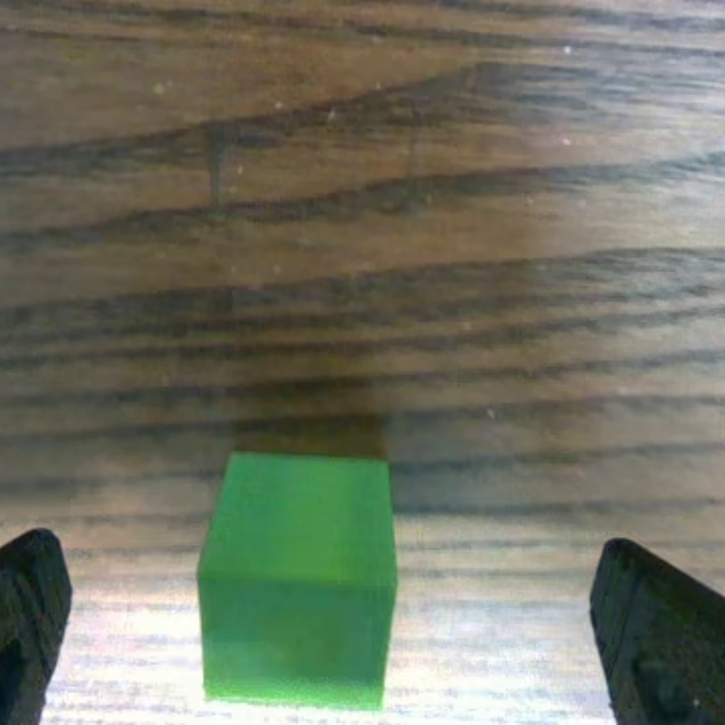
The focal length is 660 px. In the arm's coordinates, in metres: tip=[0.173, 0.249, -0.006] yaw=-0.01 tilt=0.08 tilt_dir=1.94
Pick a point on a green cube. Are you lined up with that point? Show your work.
Green cube: pixel (299, 552)
Spot straight below the gripper: (327, 571)
Offset right in the picture ≈ -0.004 m
Offset up in the picture ≈ 0.011 m
Picture right, in the arm's axes = (cos(yaw), sin(yaw)) = (cos(-0.01), sin(-0.01)) = (1.000, -0.010)
Picture up, in the arm's axes = (-sin(yaw), cos(yaw)) = (0.010, 1.000)
Move = offset right · picture right + offset up · picture up = -0.004 · (1.000, -0.010) + 0.011 · (0.010, 1.000) = (-0.004, 0.011) m
Goal = tip + move = (0.173, 0.249) + (-0.004, 0.011) = (0.169, 0.260) m
Length of the move = √((-0.004)² + 0.011²) = 0.012 m
Lined up (within 0.02 m)? 0.012 < 0.02, so yes
